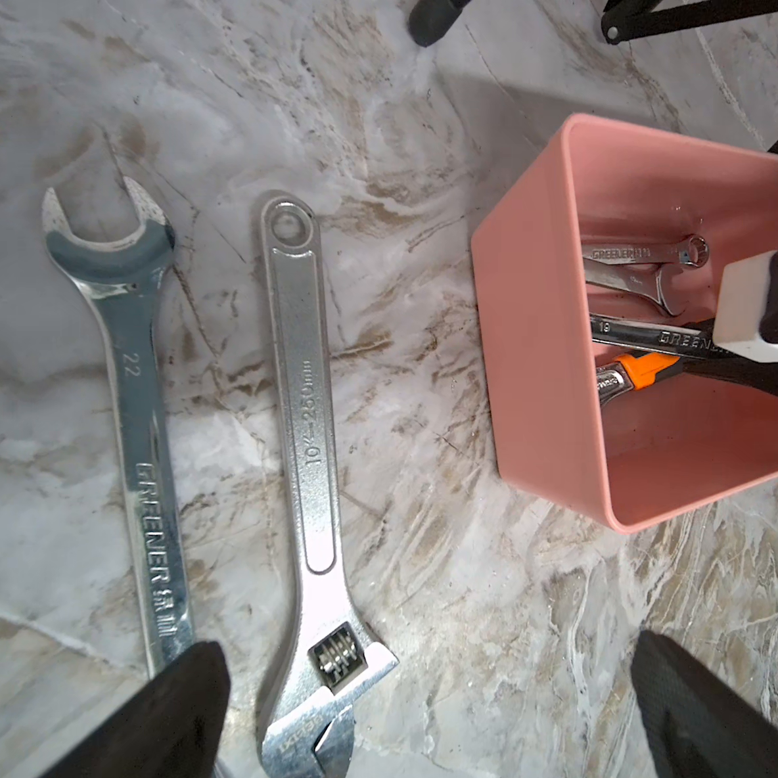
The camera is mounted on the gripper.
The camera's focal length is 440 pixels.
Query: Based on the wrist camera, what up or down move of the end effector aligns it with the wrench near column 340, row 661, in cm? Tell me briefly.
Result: Estimate: 9 centimetres down.
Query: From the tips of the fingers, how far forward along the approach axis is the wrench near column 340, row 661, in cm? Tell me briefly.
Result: 6 centimetres ahead.
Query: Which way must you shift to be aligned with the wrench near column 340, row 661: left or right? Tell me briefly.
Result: My answer: left.
